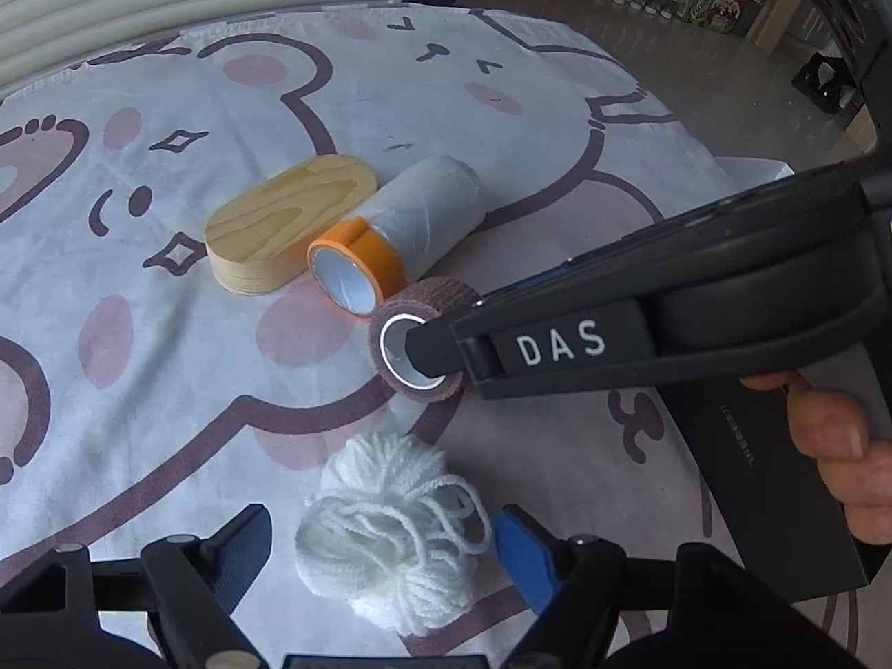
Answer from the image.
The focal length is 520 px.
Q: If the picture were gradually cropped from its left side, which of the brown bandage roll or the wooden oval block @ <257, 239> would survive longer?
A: The brown bandage roll.
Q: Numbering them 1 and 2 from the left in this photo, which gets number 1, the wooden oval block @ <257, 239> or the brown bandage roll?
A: The wooden oval block.
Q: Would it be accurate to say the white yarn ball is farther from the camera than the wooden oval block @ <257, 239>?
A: No.
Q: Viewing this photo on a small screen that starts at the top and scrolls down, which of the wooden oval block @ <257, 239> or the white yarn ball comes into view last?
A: The white yarn ball.
